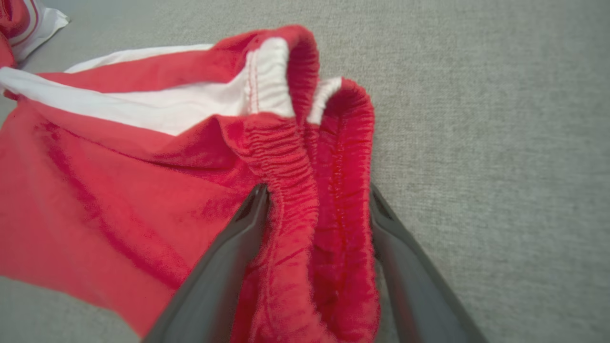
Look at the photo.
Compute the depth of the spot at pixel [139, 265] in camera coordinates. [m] Approximately 0.107 meters.
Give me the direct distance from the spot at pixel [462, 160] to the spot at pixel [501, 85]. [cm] Approximately 4.4 centimeters.
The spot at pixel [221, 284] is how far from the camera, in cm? Approximately 6.5 centimeters.
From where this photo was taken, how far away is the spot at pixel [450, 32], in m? Approximately 0.122 meters.
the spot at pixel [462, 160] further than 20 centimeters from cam No.
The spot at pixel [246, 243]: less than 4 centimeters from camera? No.
